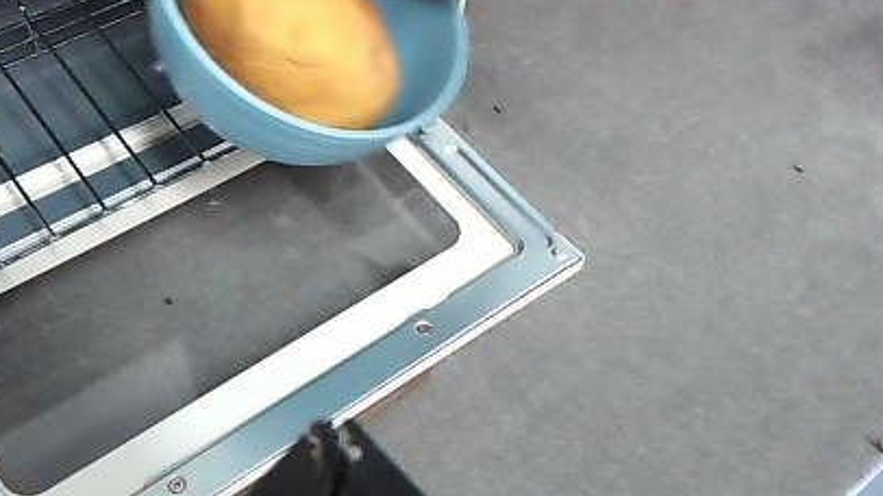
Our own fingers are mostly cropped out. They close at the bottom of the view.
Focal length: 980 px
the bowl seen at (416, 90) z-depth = 0.419 m
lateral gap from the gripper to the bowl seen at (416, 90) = Right by 0.034 m
